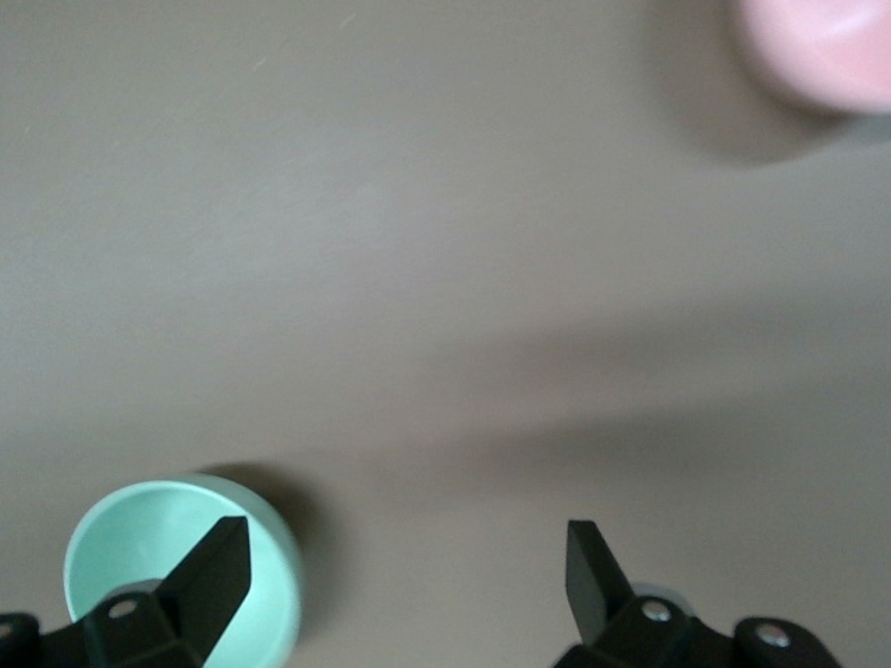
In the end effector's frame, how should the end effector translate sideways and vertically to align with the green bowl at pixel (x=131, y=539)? Left 185 millimeters / down 85 millimeters
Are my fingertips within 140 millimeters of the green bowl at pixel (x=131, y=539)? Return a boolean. False
